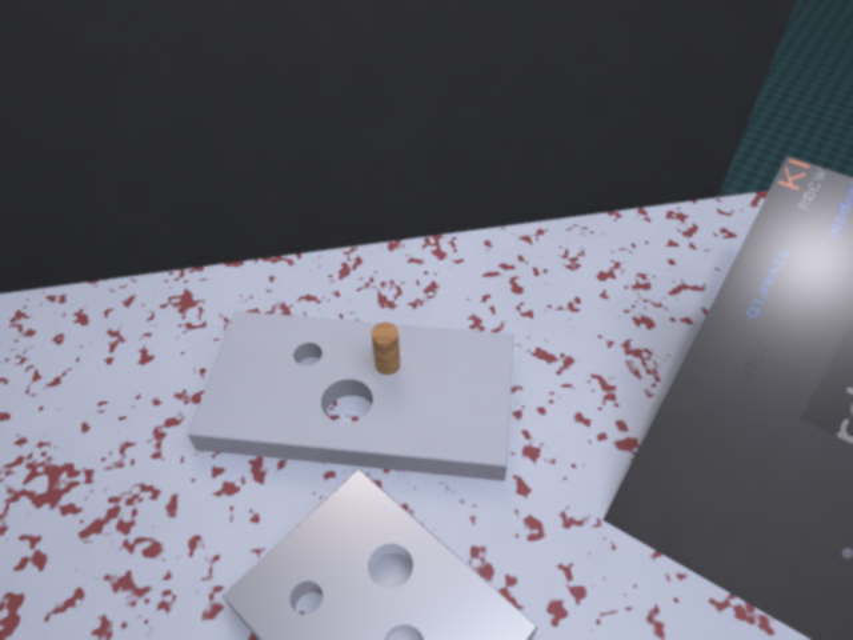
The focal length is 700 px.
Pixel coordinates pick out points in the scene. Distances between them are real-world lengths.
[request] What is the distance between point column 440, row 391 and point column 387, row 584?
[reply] About 85 mm.
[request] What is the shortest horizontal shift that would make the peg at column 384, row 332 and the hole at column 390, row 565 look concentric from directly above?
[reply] About 93 mm.
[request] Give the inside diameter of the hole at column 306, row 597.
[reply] About 12 mm.
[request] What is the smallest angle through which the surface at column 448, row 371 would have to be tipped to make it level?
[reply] About 0°.
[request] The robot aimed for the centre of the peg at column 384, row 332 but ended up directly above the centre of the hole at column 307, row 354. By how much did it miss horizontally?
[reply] About 38 mm.
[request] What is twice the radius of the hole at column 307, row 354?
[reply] About 13 mm.
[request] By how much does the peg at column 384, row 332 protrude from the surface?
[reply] About 24 mm.
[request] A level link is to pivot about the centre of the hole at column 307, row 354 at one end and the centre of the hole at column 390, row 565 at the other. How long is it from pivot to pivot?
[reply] About 108 mm.
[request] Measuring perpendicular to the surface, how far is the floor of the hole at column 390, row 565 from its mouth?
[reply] About 10 mm.
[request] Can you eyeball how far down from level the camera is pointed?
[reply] About 51°.
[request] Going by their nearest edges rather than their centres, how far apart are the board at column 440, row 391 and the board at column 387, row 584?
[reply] About 7 mm.
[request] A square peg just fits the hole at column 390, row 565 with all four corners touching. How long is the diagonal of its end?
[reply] About 17 mm.
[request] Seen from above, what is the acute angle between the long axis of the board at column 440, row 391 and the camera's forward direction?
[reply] About 82°.
